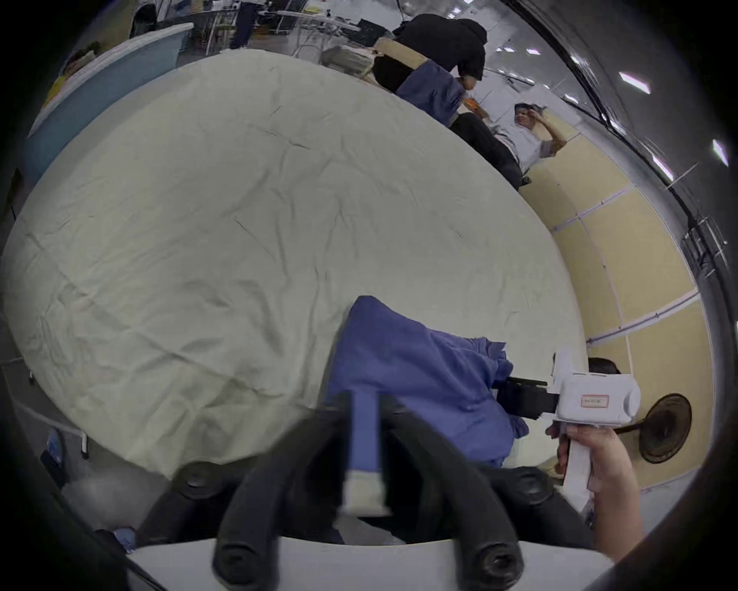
Seen from the camera, of point (511, 199) and point (346, 298) the further one is point (511, 199).
Relative to the camera, point (505, 127) is deeper than point (195, 195) by 0.923 m.
Of point (514, 359) and point (300, 254), the one with the larger depth is point (514, 359).
Straight-line distance, point (511, 199) to point (514, 359): 0.742 m.
The camera depth at point (546, 206) is 1.495 m.
